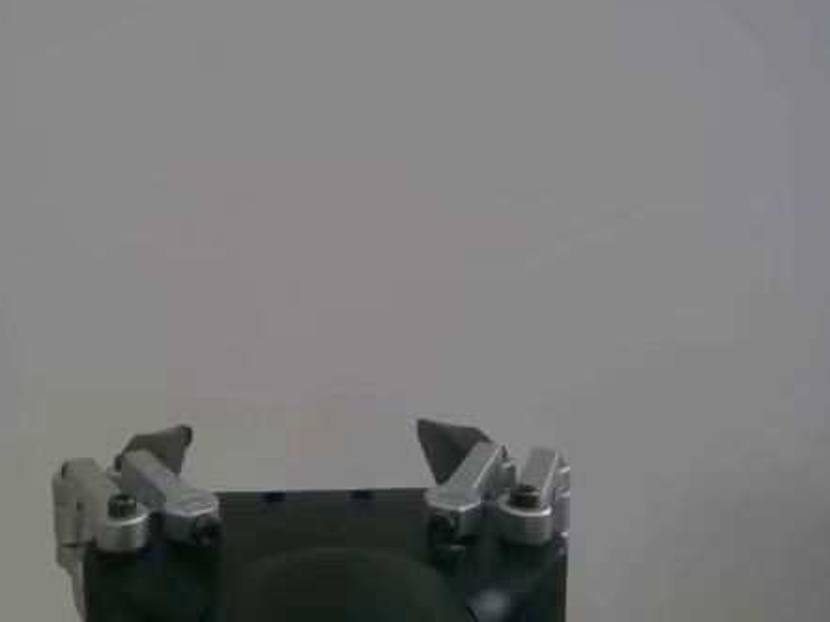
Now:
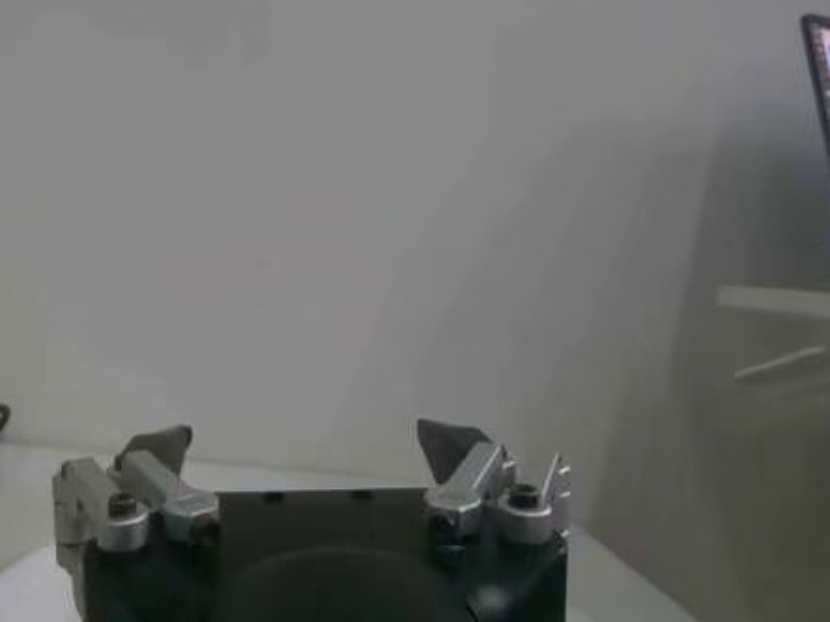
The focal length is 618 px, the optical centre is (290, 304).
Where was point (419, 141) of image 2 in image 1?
hidden
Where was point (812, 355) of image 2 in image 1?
out of view
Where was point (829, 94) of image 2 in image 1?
out of view
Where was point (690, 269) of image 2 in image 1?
out of view
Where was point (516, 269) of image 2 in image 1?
out of view
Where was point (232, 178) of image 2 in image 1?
hidden
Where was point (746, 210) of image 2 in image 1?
out of view
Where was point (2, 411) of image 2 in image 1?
out of view
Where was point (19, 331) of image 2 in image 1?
out of view
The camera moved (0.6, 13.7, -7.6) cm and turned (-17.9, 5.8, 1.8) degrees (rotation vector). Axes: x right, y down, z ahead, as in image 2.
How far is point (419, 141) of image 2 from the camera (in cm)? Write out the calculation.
Same point in image 1: hidden, so can't triangulate
Depth ~ 56.5 cm
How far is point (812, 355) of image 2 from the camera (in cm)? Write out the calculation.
Same point in image 1: out of view, so can't triangulate
Depth ~ 47.5 cm
